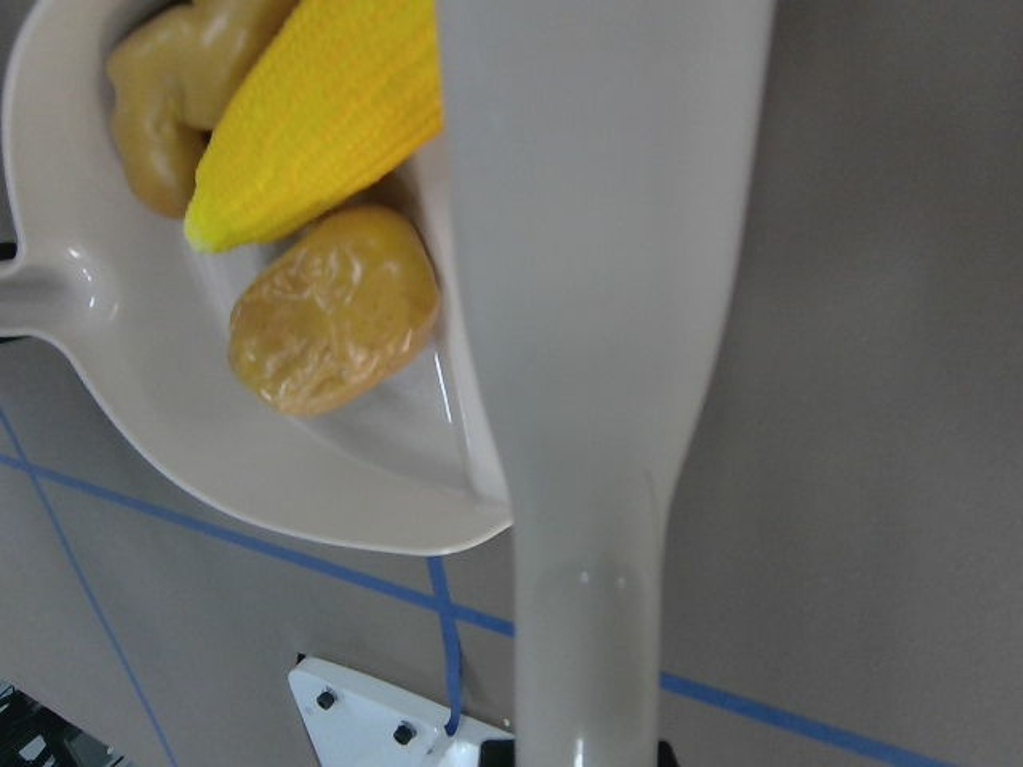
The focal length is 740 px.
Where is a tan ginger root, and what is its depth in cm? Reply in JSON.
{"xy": [176, 72], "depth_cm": 25.0}
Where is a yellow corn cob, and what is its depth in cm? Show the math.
Pixel: (339, 99)
Edge pixels: (248, 76), (382, 174)
Size in the image = √((382 - 248)² + (174 - 76)²) = 166 px
Actual size ≈ 5.1 cm
Distance from the camera = focal length · actual size / size in the image = 740 · 5.1 / 166 = 22.7 cm
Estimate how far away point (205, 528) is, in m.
0.465
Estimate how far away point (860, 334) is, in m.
0.209
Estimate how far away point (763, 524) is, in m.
0.255
